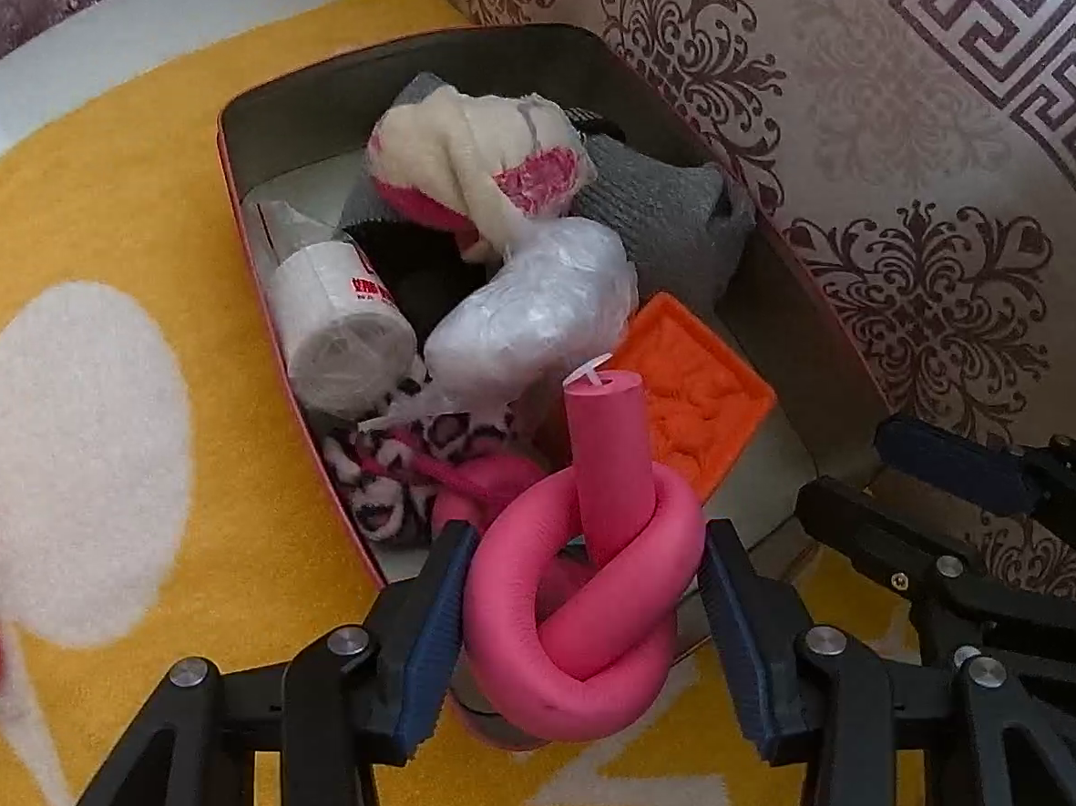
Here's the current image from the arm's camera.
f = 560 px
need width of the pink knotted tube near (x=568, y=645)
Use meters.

About 0.041 metres.

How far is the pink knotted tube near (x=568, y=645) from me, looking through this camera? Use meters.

About 0.097 metres.

